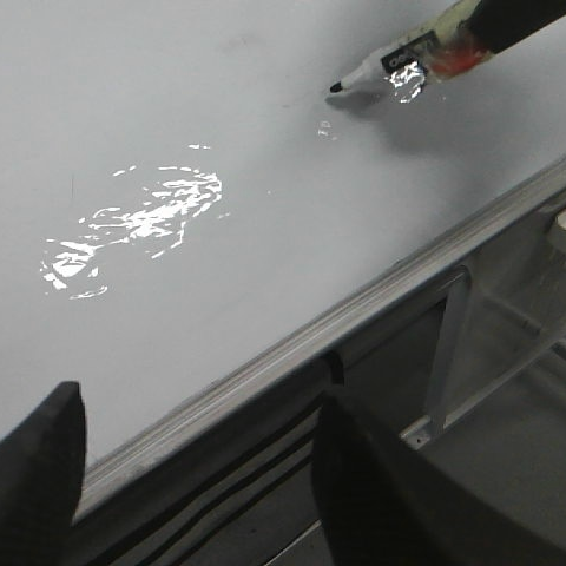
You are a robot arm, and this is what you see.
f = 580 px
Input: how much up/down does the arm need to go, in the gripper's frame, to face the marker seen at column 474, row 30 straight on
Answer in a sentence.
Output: The gripper's vertical error to the marker seen at column 474, row 30, expressed in its own frame, is 7.6 centimetres up.
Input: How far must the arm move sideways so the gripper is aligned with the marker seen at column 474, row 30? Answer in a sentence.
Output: The left/right gap between the gripper fingers and the marker seen at column 474, row 30 measures 12.9 centimetres to the right.
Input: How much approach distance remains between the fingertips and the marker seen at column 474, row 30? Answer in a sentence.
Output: The remaining forward travel before the fingers are even with the marker seen at column 474, row 30 is 19.2 centimetres.
